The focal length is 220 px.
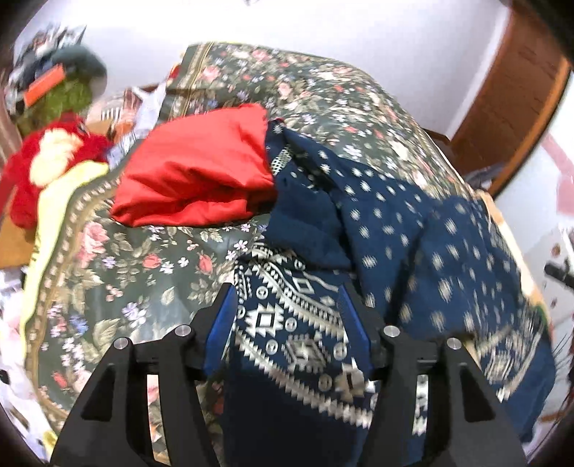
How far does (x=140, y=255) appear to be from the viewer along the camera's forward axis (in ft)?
0.679

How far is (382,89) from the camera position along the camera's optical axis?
569 millimetres

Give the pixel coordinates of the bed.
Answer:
(149, 273)

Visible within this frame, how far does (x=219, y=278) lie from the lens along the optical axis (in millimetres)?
226

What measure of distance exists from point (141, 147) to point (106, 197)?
0.096m

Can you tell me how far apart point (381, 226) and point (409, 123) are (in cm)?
53.4

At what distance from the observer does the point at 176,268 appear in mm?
209

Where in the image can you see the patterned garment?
(414, 252)

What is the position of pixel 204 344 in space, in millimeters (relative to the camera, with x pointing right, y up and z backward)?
(-30, -40, -69)

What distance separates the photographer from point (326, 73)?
21.51 inches

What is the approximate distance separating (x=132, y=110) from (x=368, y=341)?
3.154 feet

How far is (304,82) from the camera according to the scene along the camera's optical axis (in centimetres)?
51.1

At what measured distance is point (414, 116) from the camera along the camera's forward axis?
1554 millimetres

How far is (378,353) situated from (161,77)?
1622 millimetres

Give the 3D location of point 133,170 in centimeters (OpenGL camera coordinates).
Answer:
(-19.1, 7.8, -22.0)

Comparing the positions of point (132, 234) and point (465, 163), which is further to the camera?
point (465, 163)

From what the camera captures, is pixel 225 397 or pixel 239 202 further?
pixel 239 202

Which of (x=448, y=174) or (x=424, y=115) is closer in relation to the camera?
(x=448, y=174)

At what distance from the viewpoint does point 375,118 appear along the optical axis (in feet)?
1.274
